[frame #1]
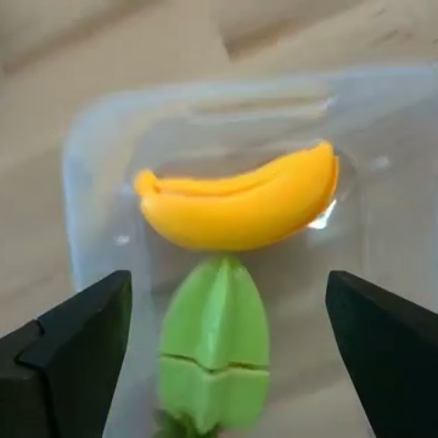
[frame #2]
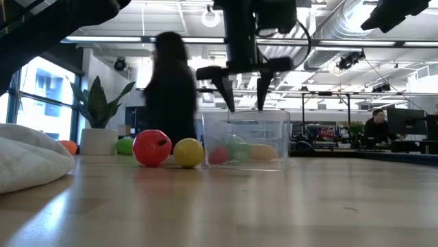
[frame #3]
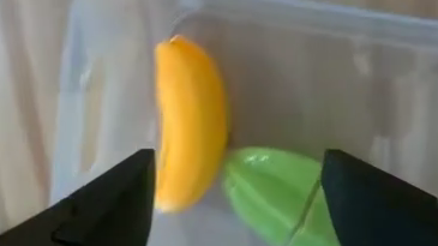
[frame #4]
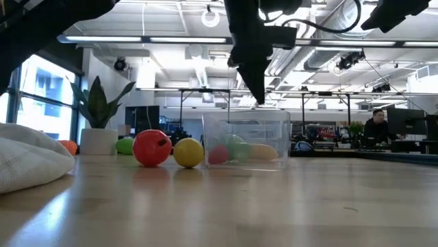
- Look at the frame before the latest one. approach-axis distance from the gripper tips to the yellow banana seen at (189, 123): 3 inches
